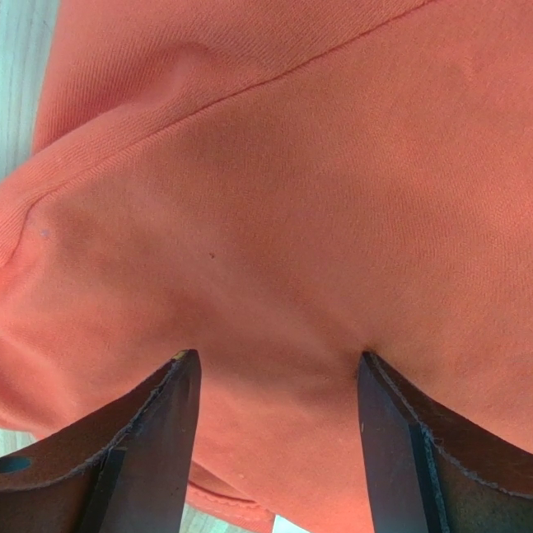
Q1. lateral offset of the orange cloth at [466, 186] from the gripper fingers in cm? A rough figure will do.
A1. right by 4

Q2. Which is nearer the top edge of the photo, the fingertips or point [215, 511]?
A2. the fingertips

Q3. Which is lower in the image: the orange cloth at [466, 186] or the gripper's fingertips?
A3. the gripper's fingertips

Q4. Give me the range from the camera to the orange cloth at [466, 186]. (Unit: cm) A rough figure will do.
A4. 11

